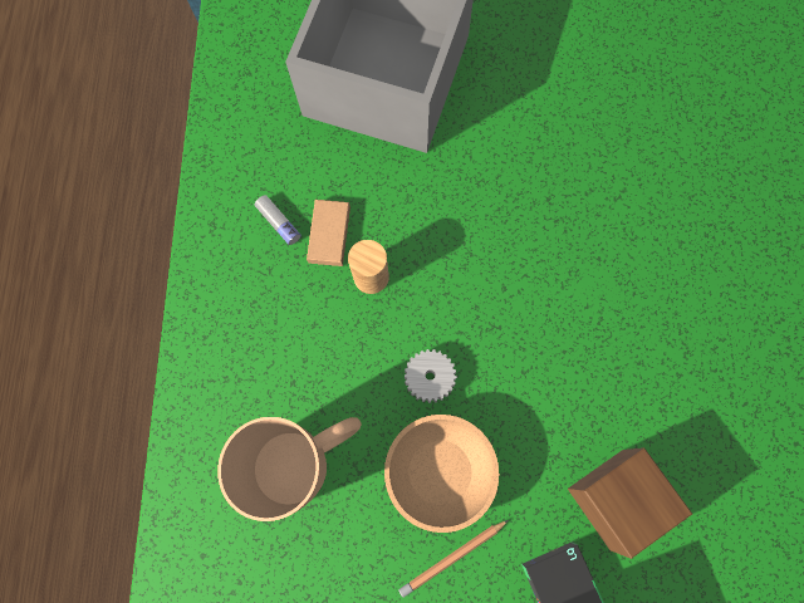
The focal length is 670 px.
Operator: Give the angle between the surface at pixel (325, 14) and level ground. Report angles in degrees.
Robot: 90
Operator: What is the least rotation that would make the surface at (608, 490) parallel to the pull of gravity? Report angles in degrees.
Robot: 90
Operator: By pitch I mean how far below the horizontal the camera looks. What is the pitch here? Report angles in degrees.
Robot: 76
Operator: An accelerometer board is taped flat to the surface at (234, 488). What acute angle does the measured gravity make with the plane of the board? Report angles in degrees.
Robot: 2
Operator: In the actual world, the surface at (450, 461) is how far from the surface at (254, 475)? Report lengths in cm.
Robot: 16.2
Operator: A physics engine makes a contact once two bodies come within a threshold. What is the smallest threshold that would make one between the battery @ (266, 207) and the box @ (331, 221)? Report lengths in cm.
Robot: 0.9
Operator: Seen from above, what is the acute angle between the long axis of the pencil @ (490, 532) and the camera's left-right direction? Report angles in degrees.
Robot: 33
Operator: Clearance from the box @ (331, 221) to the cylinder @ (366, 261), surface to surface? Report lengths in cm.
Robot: 1.2
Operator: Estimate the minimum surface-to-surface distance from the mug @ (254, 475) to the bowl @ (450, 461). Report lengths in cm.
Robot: 2.8
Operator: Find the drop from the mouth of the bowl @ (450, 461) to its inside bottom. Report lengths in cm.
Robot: 3.0
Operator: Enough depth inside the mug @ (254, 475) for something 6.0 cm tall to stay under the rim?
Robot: Yes
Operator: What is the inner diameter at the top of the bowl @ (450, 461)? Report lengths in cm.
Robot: 8.2
